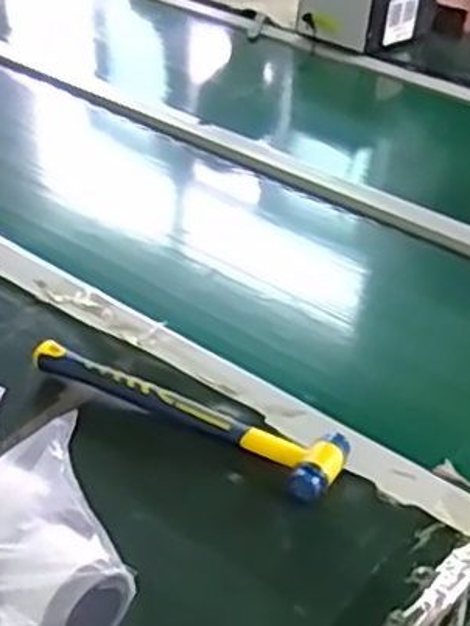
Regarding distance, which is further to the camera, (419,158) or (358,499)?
(419,158)

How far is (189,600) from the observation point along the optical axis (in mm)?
520

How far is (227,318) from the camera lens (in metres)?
0.771

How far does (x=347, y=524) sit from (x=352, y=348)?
207 mm

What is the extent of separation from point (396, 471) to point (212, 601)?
0.166 m

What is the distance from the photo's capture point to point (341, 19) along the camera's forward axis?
1.301 metres

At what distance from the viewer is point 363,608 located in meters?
0.514

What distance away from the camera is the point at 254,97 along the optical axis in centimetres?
221.4

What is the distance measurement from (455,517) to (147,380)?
241 millimetres

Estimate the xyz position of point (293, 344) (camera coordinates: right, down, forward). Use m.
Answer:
(0.048, 0.027, 0.741)

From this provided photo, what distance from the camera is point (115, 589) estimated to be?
0.476 m

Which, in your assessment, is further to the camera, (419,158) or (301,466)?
(419,158)

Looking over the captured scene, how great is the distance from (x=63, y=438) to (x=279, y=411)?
7.88 inches

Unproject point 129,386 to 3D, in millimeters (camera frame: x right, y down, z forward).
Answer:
(-76, 54, 650)

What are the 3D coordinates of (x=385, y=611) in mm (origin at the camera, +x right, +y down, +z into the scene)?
(89, 176, 512)

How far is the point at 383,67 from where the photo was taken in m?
1.309

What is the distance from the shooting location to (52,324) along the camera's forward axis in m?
0.742

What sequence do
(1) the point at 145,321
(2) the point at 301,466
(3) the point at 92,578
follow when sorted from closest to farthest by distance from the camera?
(3) the point at 92,578
(2) the point at 301,466
(1) the point at 145,321

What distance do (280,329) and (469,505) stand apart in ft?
0.777

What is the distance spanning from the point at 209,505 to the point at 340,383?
0.172m

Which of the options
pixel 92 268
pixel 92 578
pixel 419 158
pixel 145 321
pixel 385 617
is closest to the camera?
pixel 92 578

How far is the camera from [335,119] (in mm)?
1415

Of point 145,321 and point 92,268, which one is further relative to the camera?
point 92,268
